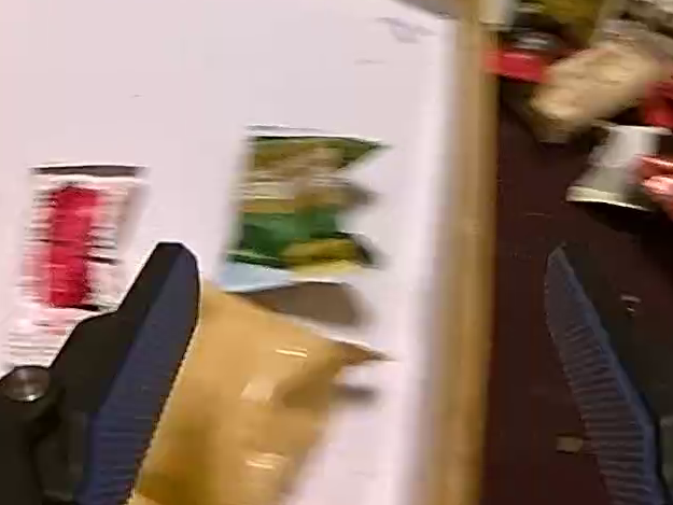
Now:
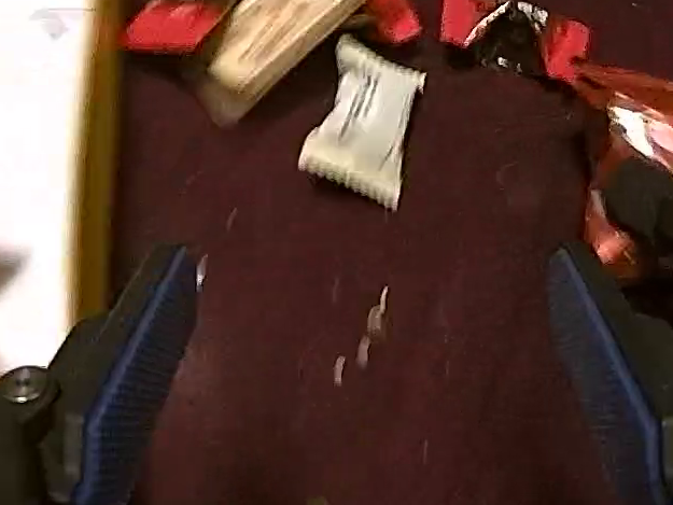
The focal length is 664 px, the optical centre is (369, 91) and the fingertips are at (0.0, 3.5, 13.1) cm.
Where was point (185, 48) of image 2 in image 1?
[526, 82]
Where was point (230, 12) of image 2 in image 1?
[546, 69]
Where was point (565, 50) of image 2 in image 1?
out of view
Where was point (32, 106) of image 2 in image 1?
[386, 85]
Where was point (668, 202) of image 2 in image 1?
out of view
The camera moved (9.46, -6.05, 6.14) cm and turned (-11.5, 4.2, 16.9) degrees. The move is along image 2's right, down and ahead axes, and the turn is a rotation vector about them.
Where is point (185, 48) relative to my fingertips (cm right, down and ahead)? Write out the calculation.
Same point in image 1: (526, 82)
Lens distortion: small
With the camera's turn undone = (526, 82) rotated by (11.5, -4.2, -16.9) degrees = (451, -90)
Shift in x = 451 - 185 = 266 px
Pixels from centre = 451 - 369 = 82 px
Depth = (focal length · move right - pixels from centre · move ahead) / shift = (664 · 9.46 - 82 · 6.14) / 266 = (6281.44 - 503.48) / 266 = 5777.96 / 266 = 21.7 cm
Right of the camera ≈ -6.2 cm
Down from the camera ≈ -1.4 cm
From the fingertips = (right, down, depth) - fingertips = (-6.2, -1.4, 21.7) - (0.0, 3.5, 13.1) = (-6.2, -4.9, 8.6) cm
Would closing now pinch that exact spot? no
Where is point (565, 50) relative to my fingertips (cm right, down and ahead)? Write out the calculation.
Same point in image 1: out of view, so can't triangulate
Depth ≈ 24.6 cm
Right of the camera ≈ 7.5 cm
Down from the camera ≈ -1.6 cm
From the fingertips = (right, down, depth) - fingertips = (7.5, -1.6, 24.6) - (0.0, 3.5, 13.1) = (7.5, -5.1, 11.5) cm
Would closing now pinch that exact spot? no
